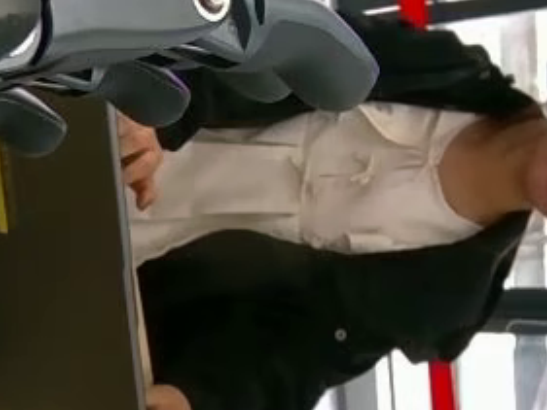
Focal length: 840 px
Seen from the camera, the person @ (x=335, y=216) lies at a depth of 93.5 centimeters.
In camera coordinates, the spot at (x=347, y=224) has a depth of 93.3 centimeters.
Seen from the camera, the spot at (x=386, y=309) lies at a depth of 92.1 centimeters.
